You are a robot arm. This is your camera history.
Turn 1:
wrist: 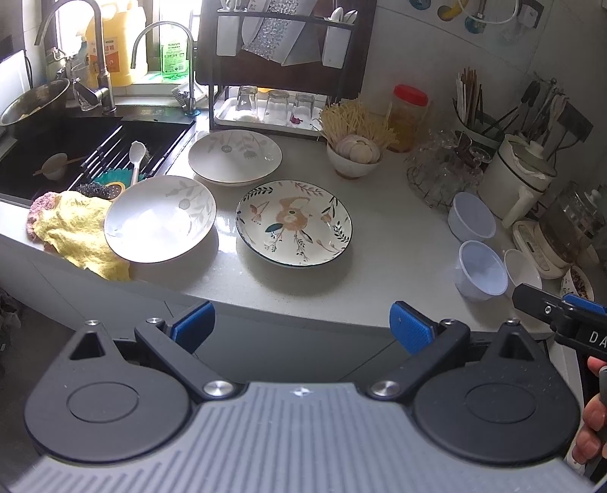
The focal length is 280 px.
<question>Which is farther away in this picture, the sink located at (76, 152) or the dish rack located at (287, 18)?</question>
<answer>I think the sink.</answer>
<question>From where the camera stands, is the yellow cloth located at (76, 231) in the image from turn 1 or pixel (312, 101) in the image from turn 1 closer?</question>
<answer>The yellow cloth located at (76, 231) in the image from turn 1, by the look of it.</answer>
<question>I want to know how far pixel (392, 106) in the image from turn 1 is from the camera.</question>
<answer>Depth: 645mm.</answer>
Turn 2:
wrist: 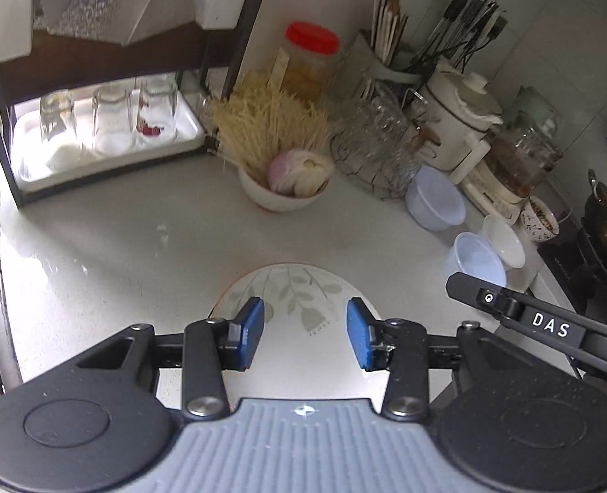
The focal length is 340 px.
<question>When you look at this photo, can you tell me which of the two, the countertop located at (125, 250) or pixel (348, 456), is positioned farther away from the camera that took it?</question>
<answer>The farther one is the countertop located at (125, 250).</answer>
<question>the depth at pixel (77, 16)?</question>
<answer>Its depth is about 197mm.</answer>
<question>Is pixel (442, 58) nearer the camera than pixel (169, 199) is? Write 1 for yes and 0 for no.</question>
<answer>0</answer>
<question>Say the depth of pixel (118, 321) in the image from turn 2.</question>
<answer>Its depth is about 293mm.</answer>
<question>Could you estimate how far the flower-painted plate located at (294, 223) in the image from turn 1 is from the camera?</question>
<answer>Estimated at 464mm.</answer>
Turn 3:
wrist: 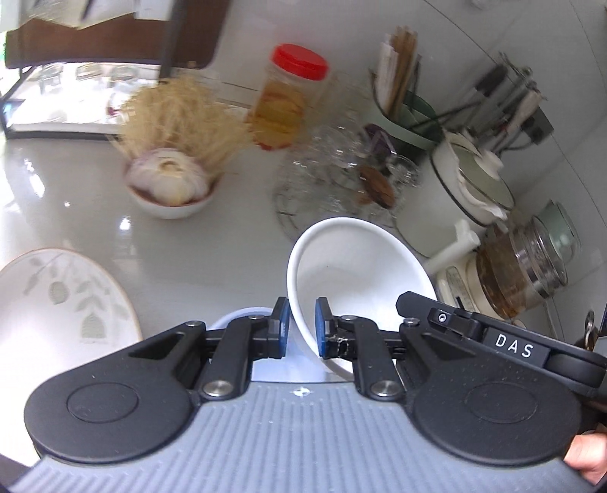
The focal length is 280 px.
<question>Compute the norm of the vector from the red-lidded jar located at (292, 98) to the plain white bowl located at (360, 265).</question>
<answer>Straight line: 311mm.</answer>
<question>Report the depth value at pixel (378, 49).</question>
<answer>Maybe 407mm.</answer>
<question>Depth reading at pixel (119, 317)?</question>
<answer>I'd say 204mm.</answer>
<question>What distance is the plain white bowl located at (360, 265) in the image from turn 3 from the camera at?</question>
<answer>The camera is 208mm from the plain white bowl located at (360, 265) in the image from turn 3.</answer>
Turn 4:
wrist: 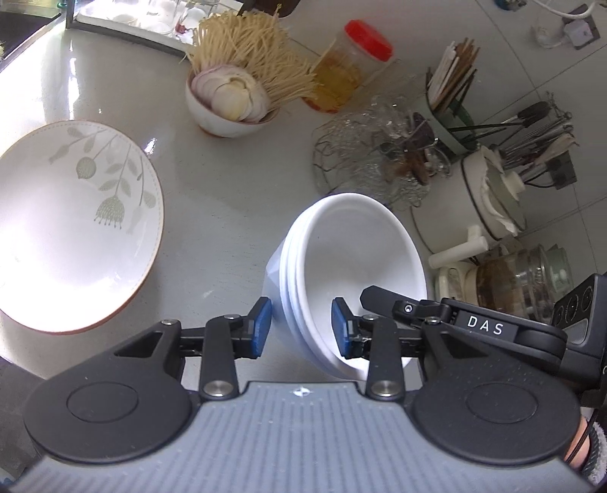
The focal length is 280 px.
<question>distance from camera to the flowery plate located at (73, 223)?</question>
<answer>It's about 190mm away.</answer>
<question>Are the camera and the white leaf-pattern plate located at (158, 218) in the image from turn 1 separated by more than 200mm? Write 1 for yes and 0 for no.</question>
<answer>1</answer>
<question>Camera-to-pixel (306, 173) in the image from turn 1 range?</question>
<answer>Its depth is about 567mm.</answer>
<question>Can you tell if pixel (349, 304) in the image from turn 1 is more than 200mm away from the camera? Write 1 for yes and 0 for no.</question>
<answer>1</answer>
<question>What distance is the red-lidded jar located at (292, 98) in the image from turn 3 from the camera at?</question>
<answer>The red-lidded jar located at (292, 98) in the image from turn 3 sits about 402mm away.</answer>
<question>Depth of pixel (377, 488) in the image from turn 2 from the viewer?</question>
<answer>It's roughly 41mm from the lens.</answer>
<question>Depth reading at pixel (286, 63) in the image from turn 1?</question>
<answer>518mm, roughly.</answer>
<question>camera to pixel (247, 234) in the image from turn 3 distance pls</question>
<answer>I'd estimate 359mm.</answer>
